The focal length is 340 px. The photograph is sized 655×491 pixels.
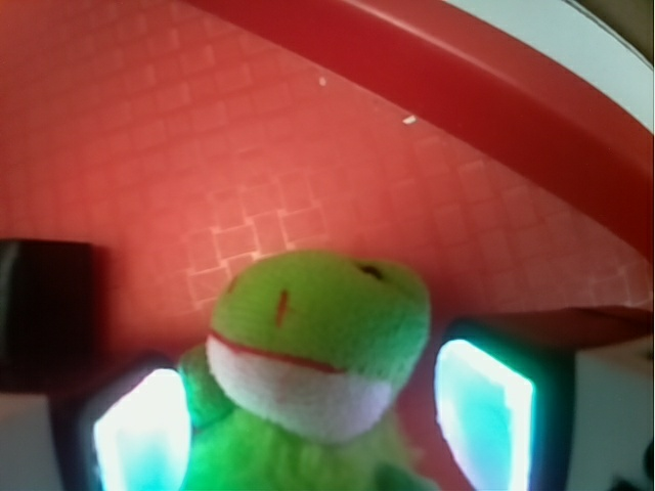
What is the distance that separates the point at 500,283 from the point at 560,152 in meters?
0.031

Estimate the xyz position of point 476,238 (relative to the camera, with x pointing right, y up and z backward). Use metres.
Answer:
(0.038, 0.003, -0.077)

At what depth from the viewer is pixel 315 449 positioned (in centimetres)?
4.5

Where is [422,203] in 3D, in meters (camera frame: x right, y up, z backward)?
(0.026, 0.011, -0.078)

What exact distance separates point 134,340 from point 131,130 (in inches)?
2.06

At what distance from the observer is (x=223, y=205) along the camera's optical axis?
0.081 meters

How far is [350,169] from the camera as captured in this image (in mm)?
80

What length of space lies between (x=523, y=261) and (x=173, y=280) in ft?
0.271

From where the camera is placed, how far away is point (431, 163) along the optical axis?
0.079 meters

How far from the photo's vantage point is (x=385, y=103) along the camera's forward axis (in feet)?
0.263

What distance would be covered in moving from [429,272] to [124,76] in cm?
9.2

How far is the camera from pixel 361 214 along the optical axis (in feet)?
0.259

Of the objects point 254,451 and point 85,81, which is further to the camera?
point 85,81

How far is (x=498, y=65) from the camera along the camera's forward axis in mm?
62

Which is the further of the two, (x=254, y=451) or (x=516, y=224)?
(x=516, y=224)

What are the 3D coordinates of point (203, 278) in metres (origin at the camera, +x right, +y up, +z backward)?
(-0.026, -0.007, -0.080)

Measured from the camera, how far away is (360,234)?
0.258 feet

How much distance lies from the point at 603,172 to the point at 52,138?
0.432 ft

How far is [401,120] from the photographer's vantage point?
80 millimetres

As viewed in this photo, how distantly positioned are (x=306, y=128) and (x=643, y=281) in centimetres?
9.1
